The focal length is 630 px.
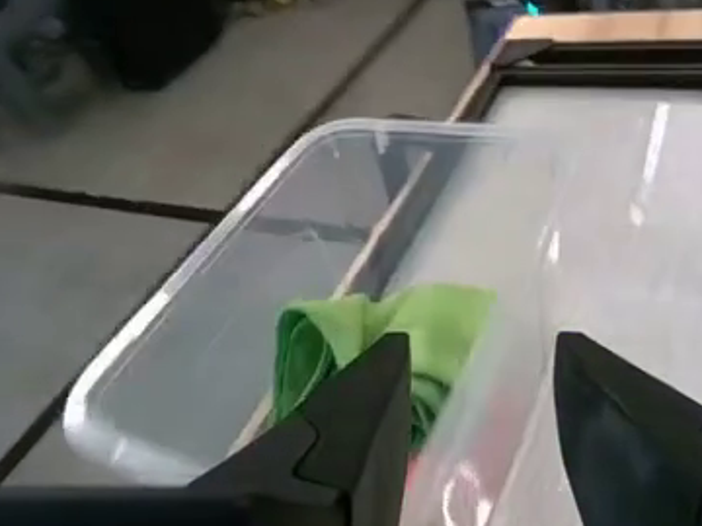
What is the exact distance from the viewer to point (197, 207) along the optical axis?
94.44 inches

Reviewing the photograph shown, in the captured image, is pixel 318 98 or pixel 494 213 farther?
pixel 318 98

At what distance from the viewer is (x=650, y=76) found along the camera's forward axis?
606mm

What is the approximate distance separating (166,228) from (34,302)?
493 mm

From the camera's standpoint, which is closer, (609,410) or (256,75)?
(609,410)

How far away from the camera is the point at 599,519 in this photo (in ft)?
0.27

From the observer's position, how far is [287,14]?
3.57 meters

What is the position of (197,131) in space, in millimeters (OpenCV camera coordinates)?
(-657, -576, 2855)

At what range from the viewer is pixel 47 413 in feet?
6.11

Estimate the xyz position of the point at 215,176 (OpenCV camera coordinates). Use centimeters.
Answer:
(-51.5, -33.6, 252.6)

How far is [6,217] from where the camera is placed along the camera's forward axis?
110.10 inches

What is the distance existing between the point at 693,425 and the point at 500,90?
26.24 inches

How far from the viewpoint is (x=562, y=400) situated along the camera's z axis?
95mm

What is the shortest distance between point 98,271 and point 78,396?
2.11 metres

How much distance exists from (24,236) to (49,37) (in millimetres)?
1299

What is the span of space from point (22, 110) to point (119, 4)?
749mm

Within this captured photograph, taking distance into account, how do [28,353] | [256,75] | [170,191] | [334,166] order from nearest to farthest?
1. [334,166]
2. [28,353]
3. [170,191]
4. [256,75]

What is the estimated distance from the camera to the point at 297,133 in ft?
8.46

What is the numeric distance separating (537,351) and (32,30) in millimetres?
3568

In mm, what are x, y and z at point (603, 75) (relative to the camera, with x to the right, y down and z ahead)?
(264, -197, 631)

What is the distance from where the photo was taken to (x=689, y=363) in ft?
1.25

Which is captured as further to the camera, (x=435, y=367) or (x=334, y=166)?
(x=334, y=166)

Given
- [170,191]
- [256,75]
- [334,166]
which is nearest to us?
[334,166]
